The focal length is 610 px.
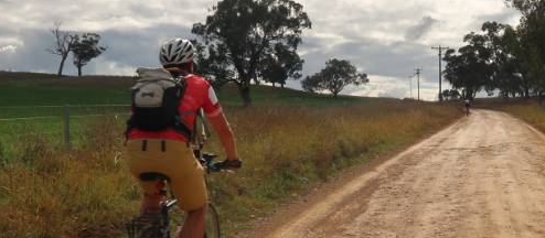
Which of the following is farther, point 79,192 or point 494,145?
point 494,145

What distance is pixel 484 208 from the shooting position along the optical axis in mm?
8513

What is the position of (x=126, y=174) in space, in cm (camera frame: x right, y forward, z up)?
(-199, 920, -78)

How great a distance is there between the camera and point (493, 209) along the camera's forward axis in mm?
8393

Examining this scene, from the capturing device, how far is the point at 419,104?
61.5 m

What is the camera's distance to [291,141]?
50.9 ft

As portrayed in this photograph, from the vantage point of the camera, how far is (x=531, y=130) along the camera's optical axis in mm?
26880

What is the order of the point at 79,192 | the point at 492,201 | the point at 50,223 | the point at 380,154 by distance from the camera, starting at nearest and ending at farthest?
the point at 50,223 → the point at 79,192 → the point at 492,201 → the point at 380,154

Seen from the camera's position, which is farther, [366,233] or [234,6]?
[234,6]

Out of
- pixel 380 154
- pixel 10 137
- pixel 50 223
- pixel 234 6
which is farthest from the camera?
pixel 234 6

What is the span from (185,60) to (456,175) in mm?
8789

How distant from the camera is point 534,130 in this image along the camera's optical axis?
27.1m

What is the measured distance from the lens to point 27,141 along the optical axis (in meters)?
10.3

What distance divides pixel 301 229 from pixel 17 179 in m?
3.42

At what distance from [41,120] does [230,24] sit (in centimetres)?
4165

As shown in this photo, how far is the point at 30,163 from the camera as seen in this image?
9.70 metres

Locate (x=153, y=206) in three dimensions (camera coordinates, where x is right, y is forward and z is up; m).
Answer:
(-0.84, 4.76, -0.64)

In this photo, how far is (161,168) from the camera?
14.4ft

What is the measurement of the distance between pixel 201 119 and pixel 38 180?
150 inches

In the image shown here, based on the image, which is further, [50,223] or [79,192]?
[79,192]

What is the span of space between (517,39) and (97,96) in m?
42.5

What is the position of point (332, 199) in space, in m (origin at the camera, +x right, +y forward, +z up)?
(1.02, 10.15, -1.34)

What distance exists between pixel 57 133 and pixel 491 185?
8574 mm
